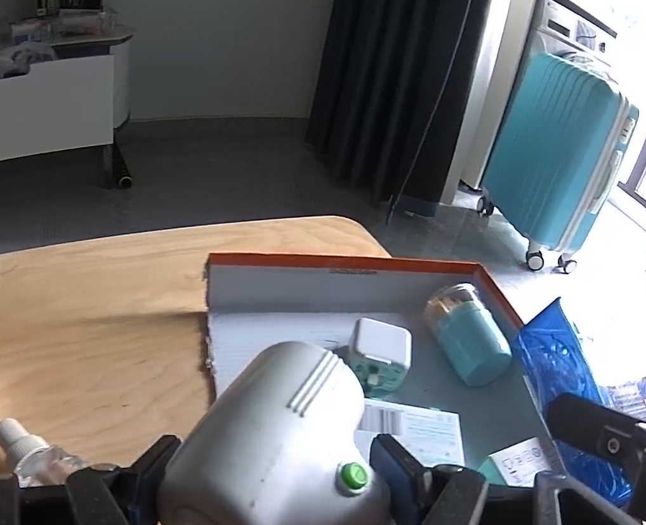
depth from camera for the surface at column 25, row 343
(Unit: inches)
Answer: 11.1 inches
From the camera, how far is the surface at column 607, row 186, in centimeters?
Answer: 120.2 centimeters
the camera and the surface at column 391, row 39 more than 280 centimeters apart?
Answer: No
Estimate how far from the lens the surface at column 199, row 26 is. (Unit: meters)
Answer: 1.369 meters
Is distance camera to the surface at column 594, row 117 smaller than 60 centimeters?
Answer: No
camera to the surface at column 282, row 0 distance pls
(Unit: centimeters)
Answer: 141.2 centimeters
